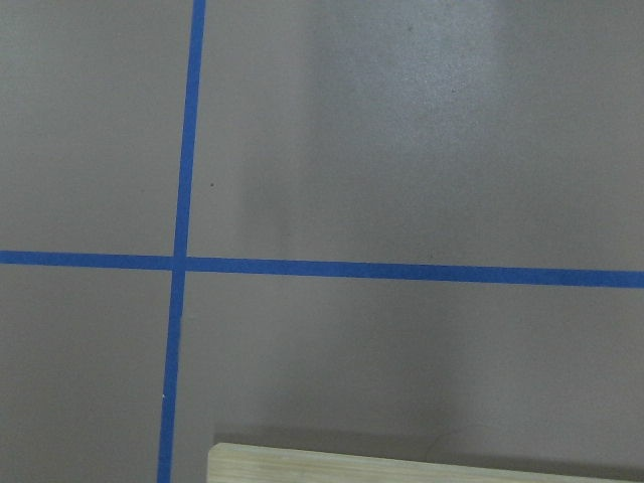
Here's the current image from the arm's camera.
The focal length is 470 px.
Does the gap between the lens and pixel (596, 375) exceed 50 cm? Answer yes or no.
No
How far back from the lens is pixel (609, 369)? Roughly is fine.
About 28 cm
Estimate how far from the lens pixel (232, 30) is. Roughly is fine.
About 34 cm
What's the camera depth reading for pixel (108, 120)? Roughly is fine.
About 36 cm
